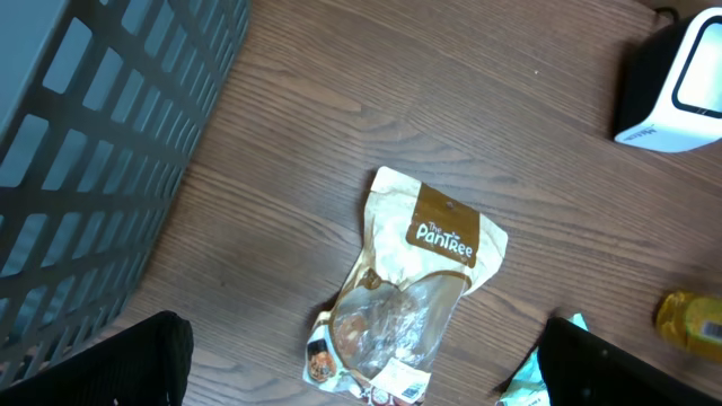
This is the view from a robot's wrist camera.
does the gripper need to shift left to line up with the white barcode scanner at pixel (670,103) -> no
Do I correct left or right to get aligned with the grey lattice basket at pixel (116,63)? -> left
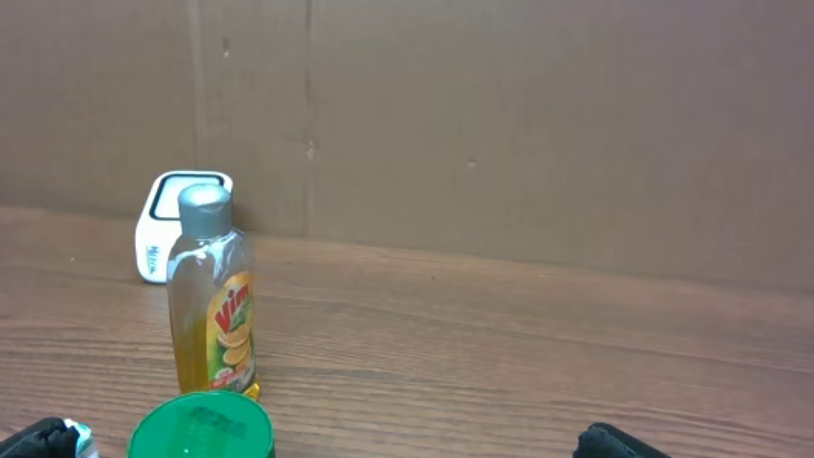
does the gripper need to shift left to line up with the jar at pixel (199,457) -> yes
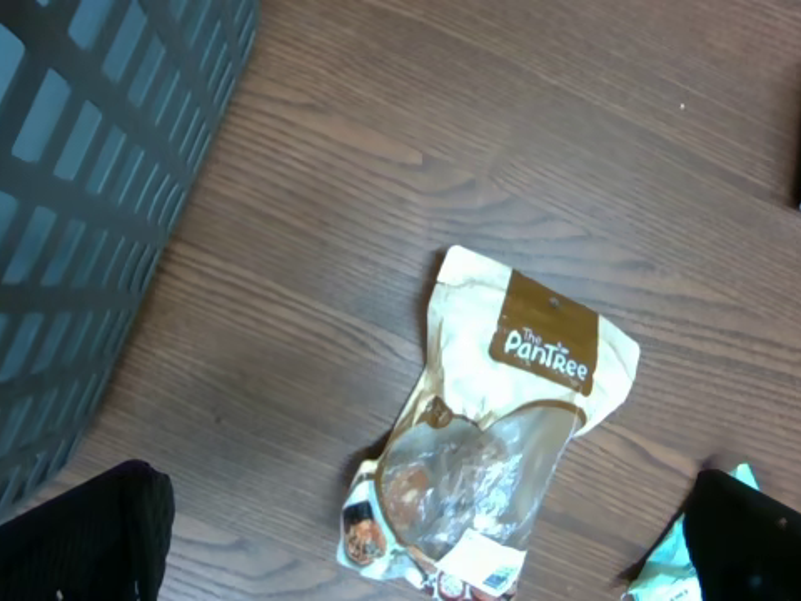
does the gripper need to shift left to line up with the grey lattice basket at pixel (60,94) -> yes
